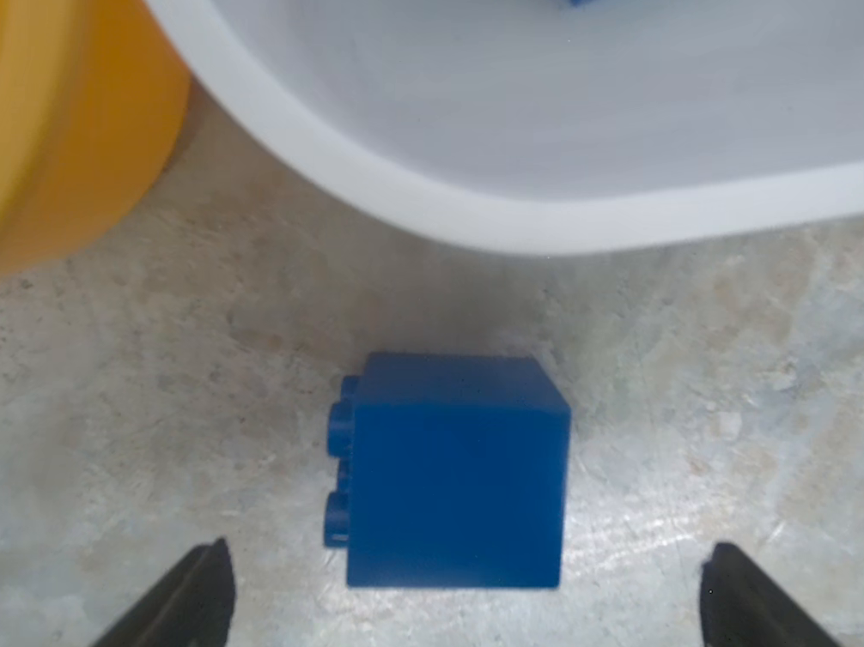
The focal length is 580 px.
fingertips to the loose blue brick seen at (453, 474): 15 mm
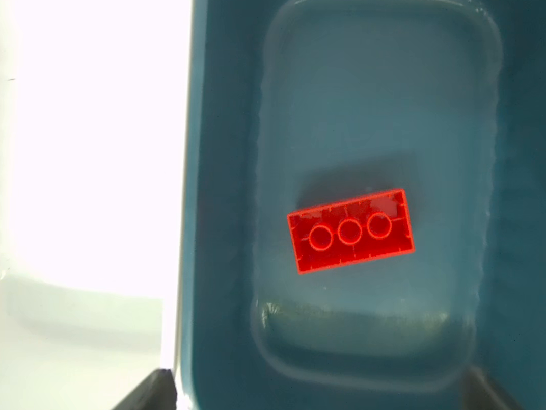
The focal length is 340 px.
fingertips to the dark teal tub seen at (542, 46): 168 mm
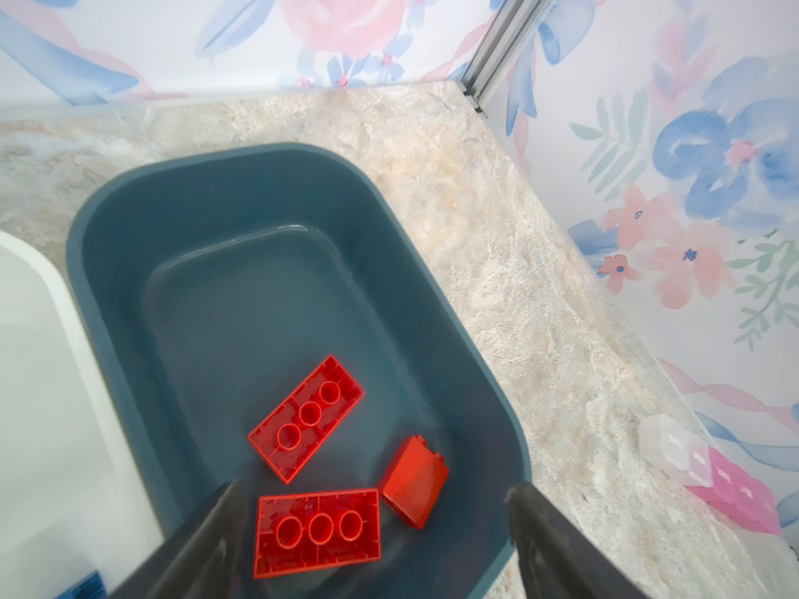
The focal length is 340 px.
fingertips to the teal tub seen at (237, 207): 188 mm
